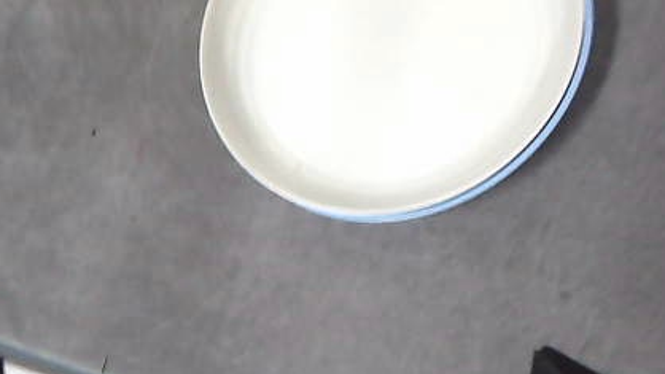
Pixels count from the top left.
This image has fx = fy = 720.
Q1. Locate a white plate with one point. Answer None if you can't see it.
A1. (390,29)

